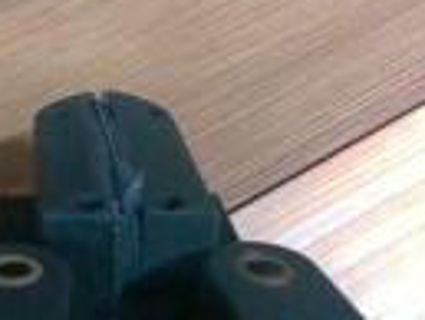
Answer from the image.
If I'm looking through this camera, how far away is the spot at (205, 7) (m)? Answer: approx. 0.137 m
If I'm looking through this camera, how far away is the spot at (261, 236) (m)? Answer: approx. 0.119 m
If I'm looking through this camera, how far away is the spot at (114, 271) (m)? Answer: approx. 0.077 m
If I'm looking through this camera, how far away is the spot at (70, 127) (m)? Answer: approx. 0.089 m
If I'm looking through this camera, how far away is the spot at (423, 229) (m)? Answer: approx. 0.126 m
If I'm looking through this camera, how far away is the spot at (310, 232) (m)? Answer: approx. 0.121 m
